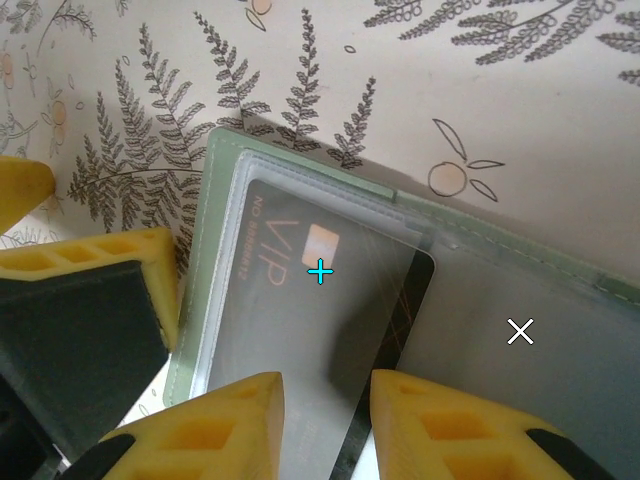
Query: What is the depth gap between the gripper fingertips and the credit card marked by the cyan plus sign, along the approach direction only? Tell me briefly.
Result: Approx. 2.2 cm.
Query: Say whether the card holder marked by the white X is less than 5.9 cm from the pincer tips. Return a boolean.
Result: True
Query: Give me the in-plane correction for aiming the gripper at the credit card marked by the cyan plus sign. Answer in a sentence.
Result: Move 0.2 cm left and 2.0 cm up.
